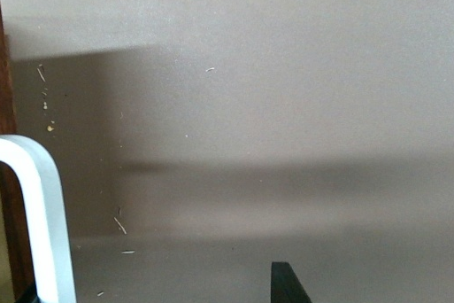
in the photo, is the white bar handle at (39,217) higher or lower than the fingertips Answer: In the photo, the white bar handle at (39,217) appears higher than the fingertips.
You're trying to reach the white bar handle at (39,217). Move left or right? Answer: Left, judging by the image.
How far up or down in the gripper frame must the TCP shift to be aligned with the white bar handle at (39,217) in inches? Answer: Around 1.6 inches up, I think.
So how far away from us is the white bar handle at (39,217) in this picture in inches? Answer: 4.4 inches.
